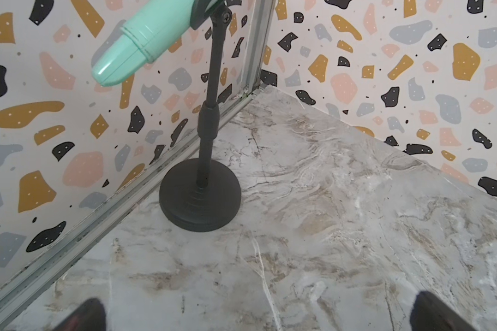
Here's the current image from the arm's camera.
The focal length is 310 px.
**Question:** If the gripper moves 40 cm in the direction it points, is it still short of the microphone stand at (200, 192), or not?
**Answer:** no

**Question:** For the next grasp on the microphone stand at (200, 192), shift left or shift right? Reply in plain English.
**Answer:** The microphone stand at (200, 192) is positioned to the gripper's left.

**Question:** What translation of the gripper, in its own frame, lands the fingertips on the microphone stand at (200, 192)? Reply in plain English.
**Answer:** Measured from the fingertips in the gripper's frame, the microphone stand at (200, 192) lies 7.7 cm to the left, 16.8 cm down and 28.0 cm forward.

